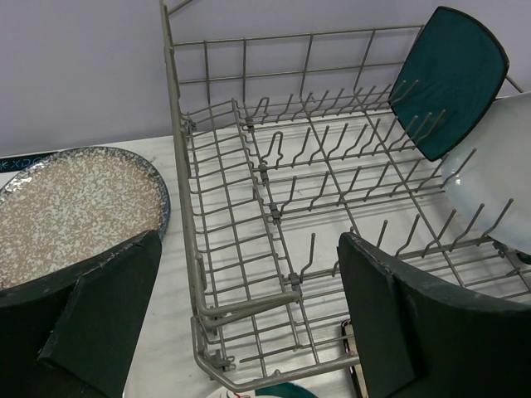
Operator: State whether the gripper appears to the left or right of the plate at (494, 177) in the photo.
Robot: left
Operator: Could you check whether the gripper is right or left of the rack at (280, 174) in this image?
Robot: left
